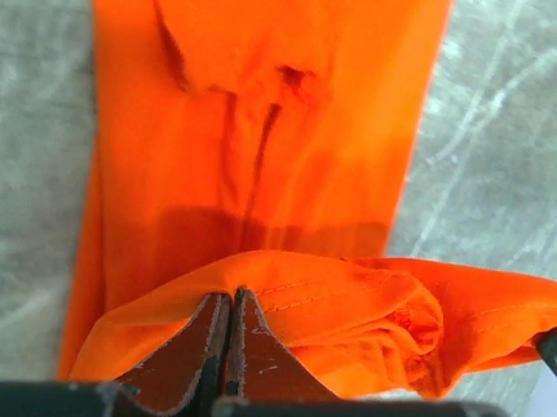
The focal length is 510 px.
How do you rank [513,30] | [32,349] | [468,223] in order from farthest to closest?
[468,223] > [513,30] > [32,349]

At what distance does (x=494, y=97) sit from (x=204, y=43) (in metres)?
0.254

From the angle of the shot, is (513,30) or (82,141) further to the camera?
(513,30)

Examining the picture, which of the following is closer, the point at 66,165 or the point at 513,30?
the point at 66,165

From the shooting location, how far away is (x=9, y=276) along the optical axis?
17.8 cm

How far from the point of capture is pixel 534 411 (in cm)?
69.7

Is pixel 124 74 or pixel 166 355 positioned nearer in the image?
pixel 166 355

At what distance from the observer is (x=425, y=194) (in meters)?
0.342

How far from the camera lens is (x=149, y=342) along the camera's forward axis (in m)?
0.168

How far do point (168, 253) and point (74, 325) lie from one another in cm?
4.8

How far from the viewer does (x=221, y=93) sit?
0.648ft

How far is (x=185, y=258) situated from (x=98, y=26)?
0.317 feet

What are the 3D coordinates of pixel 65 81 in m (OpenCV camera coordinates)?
(-0.073, -0.043, 0.172)

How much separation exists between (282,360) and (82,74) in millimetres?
132

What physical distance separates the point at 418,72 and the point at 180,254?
16.2cm

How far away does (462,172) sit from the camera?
0.364 m

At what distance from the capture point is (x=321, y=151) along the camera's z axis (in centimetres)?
24.3

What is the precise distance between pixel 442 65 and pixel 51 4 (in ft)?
0.742

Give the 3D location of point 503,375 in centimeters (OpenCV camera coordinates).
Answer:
(25.5, 19.0, 57.2)

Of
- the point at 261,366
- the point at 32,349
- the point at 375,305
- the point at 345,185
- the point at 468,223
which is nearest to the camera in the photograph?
the point at 261,366

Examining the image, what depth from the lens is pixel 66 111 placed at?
0.175 metres

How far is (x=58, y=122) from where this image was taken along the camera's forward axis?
0.174 metres

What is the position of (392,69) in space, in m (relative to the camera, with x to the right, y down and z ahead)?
(0.056, -0.068, 0.256)
